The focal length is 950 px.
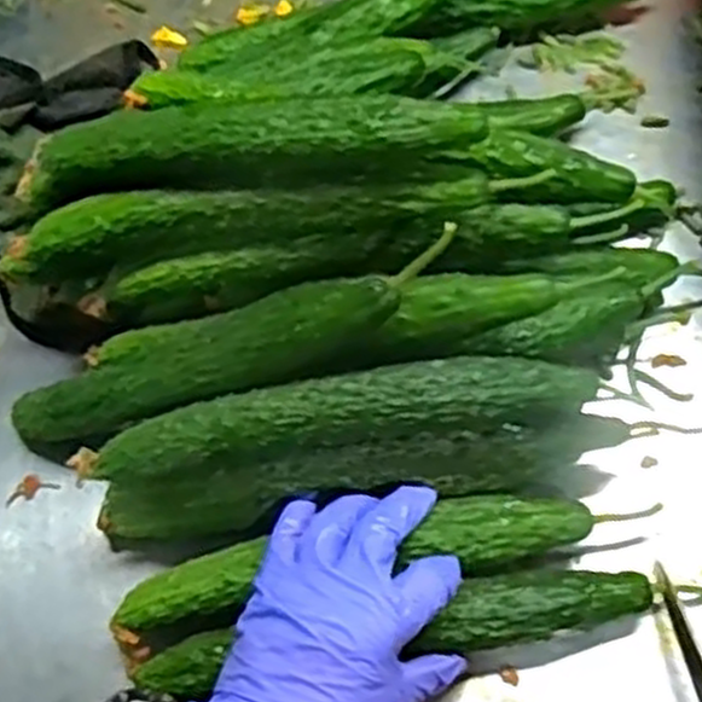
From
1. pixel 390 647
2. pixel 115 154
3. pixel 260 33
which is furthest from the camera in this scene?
pixel 260 33

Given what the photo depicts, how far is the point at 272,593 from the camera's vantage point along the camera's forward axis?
449 mm

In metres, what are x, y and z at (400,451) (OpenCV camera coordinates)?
(0.025, 0.051, 0.477)

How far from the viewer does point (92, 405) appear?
505 mm

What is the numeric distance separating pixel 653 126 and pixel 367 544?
1.139ft

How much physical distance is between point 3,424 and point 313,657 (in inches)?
10.17

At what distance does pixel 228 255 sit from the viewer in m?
0.498

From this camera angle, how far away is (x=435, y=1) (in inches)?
23.82

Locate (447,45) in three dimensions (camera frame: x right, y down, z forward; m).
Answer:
(0.063, -0.197, 0.626)

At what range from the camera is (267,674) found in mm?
426

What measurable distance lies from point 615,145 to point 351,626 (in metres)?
0.364

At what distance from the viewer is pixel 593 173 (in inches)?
19.29

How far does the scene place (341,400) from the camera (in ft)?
1.494

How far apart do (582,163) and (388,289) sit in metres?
0.132

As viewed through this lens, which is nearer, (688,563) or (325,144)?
(325,144)

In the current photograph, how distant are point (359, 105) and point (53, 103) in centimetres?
28.1

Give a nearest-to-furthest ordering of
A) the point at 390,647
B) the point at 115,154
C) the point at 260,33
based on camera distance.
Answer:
the point at 390,647
the point at 115,154
the point at 260,33

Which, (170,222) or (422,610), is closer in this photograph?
(422,610)

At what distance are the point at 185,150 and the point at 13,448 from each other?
8.48 inches

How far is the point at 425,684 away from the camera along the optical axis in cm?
45.2

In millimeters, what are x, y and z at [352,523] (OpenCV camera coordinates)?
(1, 85, 464)

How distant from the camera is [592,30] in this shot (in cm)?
65.5

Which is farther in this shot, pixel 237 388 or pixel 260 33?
pixel 260 33
